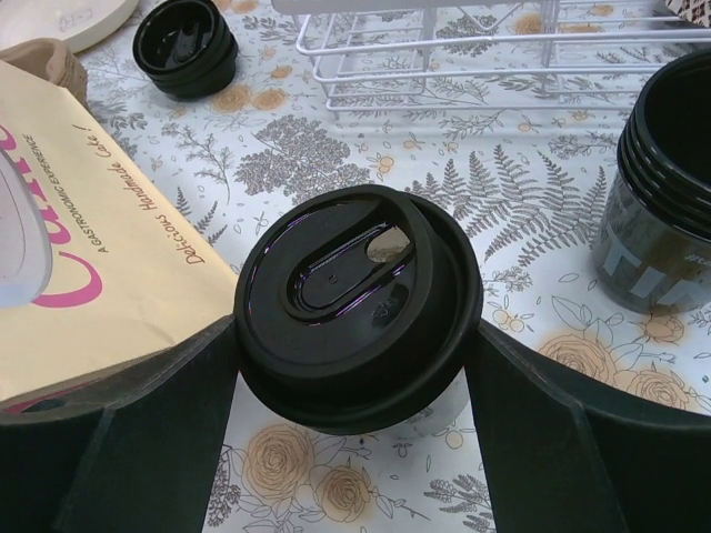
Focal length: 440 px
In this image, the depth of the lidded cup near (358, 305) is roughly 13 cm.
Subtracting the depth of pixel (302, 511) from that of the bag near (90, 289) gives -6 cm.
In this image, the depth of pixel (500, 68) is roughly 37 cm.
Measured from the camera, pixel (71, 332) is 15 cm away.
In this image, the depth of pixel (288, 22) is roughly 46 cm.
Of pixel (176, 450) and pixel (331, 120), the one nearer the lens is pixel (176, 450).
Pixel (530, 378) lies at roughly 9 cm from the camera.
